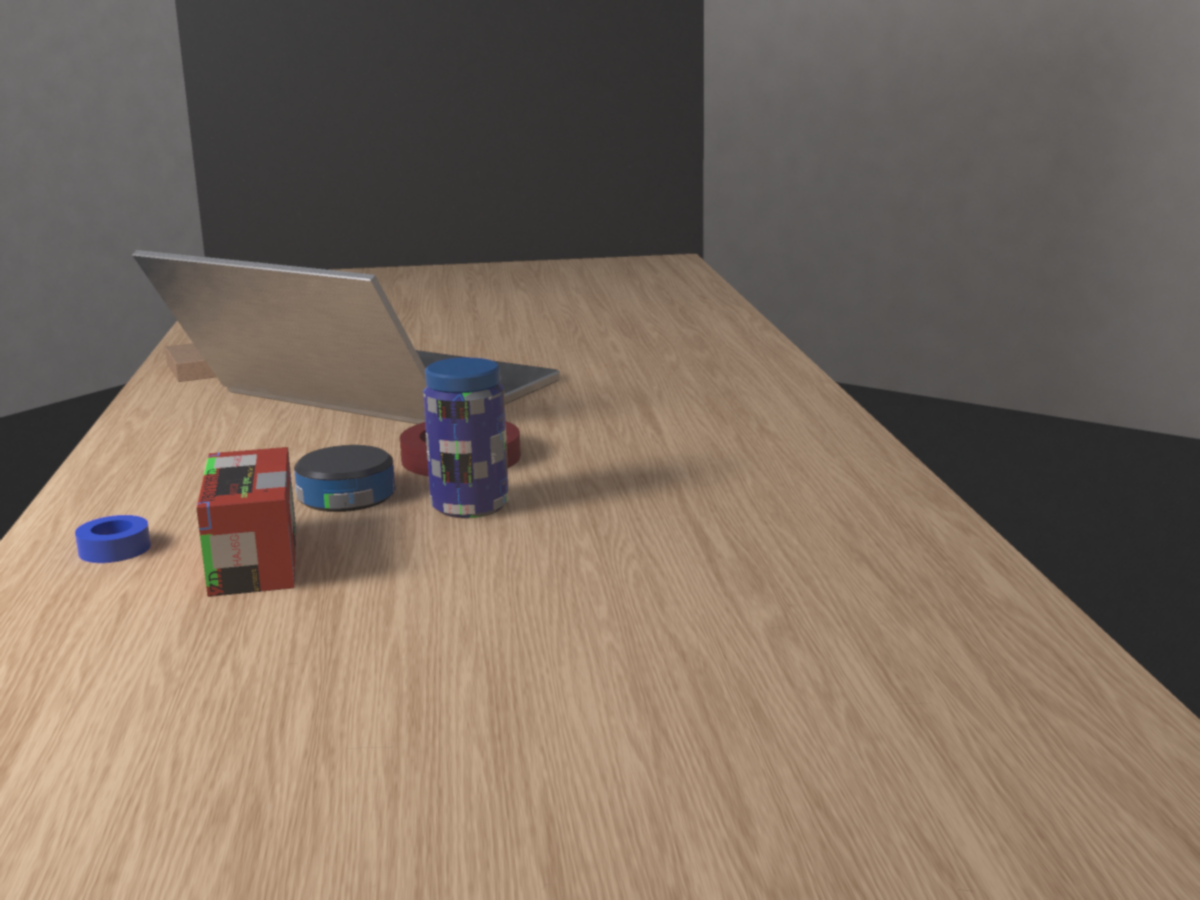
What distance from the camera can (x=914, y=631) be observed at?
2.956 ft

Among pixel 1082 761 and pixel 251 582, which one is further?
pixel 251 582

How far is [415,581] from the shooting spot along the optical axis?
0.997 metres

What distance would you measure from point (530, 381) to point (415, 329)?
0.355 meters

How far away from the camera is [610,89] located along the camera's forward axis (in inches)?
84.98

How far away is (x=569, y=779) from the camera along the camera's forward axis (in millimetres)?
738

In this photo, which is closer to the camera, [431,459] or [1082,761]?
[1082,761]

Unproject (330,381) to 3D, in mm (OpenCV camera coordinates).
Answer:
(-279, -71, 1385)

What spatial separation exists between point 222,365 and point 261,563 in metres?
0.542

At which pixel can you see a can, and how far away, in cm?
(344, 478), 112.5 cm

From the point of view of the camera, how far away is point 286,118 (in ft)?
6.931

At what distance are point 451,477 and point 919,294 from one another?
3608 mm

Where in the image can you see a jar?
[466, 437]

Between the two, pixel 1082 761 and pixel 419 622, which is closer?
pixel 1082 761

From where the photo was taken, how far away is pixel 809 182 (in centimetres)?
459.3

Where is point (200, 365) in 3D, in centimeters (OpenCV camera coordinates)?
(-46.3, -9.8, 155.2)

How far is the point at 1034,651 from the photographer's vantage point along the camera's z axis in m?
0.870

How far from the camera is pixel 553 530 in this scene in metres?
1.088

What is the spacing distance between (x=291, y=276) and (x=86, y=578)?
0.374 m
